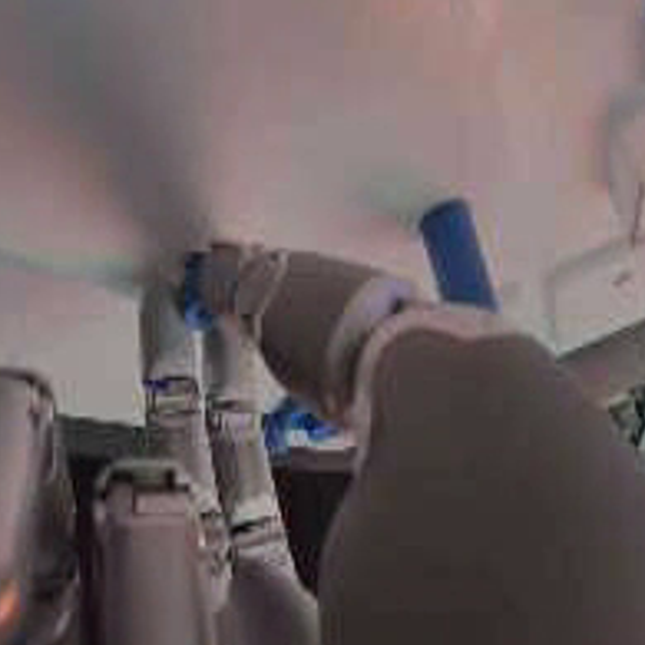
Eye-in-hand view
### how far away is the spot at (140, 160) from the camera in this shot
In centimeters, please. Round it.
That's 10 cm.

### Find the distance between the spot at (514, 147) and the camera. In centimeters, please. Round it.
The depth is 13 cm.

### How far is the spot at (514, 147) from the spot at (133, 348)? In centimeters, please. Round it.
Looks like 15 cm.

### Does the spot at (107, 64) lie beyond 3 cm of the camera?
Yes

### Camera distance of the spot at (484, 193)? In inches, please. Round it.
I'd estimate 6 in.

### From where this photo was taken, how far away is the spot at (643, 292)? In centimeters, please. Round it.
Its depth is about 25 cm.

